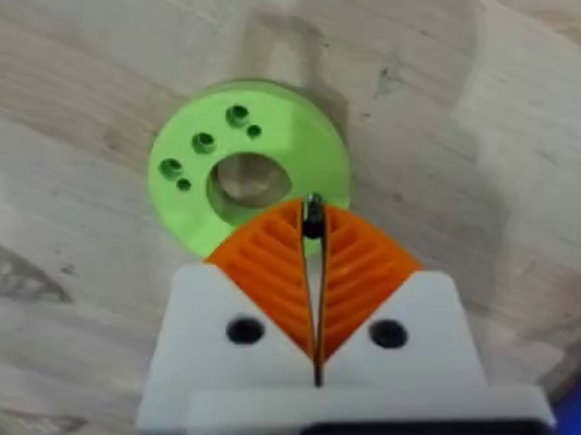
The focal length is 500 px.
Query: Is the spot at (235, 33) nearer to the camera than the spot at (511, 264), or the other way round? Reply in plain English.
Result: The spot at (235, 33) is closest.
Query: Quick one: depth of the holder at (249, 166)? Reply in plain English.
Result: 231 mm.
Query: Is the spot at (113, 393) set back farther from the camera than the spot at (511, 260)?
Result: Yep.
Query: Does the spot at (481, 306) sit beyond the 400 mm mark from the camera?
Result: Nope.
Query: Does the spot at (181, 135) sit beyond the 300 mm mark from the camera?
Result: Nope.
Query: In this photo, does the spot at (548, 314) lie less than 470 mm from the point the shot was taken from?
Result: Yep.
